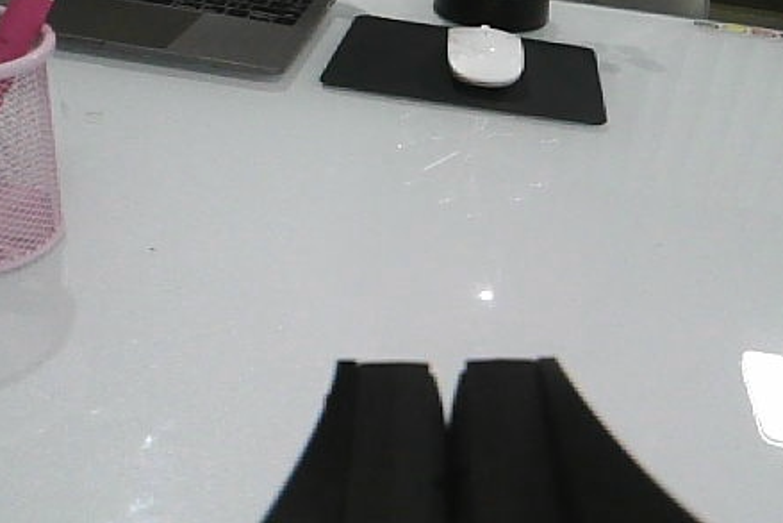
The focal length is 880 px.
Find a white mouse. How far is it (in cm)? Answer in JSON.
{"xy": [484, 54], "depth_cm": 65.7}
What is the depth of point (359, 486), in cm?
9.0
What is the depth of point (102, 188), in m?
0.47
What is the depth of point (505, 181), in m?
0.53
